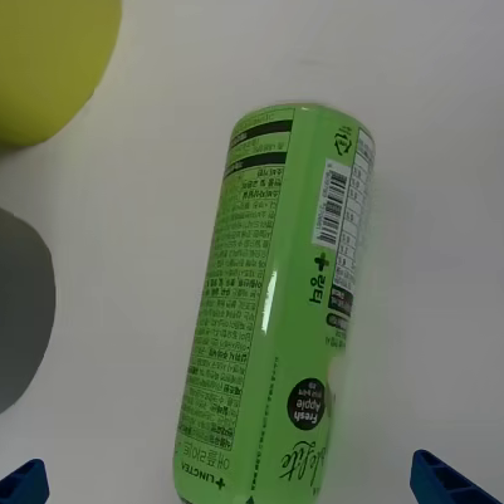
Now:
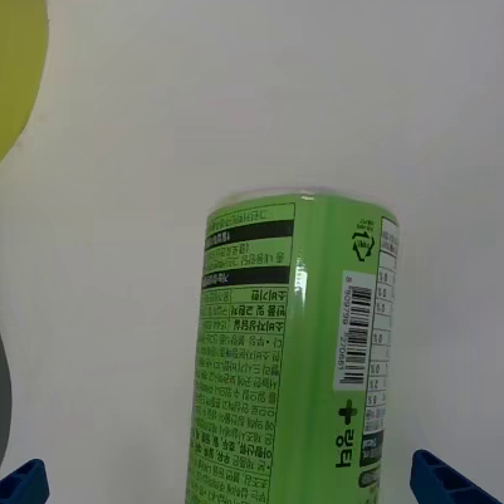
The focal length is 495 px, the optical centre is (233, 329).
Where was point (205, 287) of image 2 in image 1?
[225, 177]
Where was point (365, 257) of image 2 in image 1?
[343, 152]
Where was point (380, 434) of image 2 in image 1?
[348, 294]
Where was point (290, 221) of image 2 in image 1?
[290, 121]
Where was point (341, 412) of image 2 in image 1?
[316, 260]
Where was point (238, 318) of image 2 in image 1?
[246, 190]
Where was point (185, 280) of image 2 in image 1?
[210, 208]
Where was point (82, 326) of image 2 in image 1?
[121, 248]
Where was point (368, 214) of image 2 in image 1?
[348, 123]
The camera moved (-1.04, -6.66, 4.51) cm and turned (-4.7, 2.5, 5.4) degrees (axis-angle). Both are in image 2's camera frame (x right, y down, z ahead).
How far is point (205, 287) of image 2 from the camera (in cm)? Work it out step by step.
Match in image 1: (225, 177)
Lens distortion: small
With the camera's turn undone = (225, 177) rotated by (4.7, -2.5, -5.4) degrees = (186, 133)
Parallax in y = 133 - 287 = -154 px
Pixels from centre = 133 - 329 = -196 px
Depth = (focal length × move down - pixels from centre × move ahead) / parallax = (495 × (-6.66) - (-196) × 4.51) / (-154) = (-3296.7 - (-883.96)) / (-154) = -2412.74 / (-154) = 15.7 cm
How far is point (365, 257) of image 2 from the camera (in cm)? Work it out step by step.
Match in image 1: (343, 152)
Lens distortion: small
With the camera's turn undone = (343, 152) rotated by (4.7, -2.5, -5.4) degrees = (304, 97)
Parallax in y = 97 - 257 = -160 px
Pixels from centre = 97 - 329 = -232 px
Depth = (focal length × move down - pixels from centre × move ahead) / parallax = (495 × (-6.66) - (-232) × 4.51) / (-160) = (-3296.7 - (-1046.32)) / (-160) = -2250.38 / (-160) = 14.1 cm
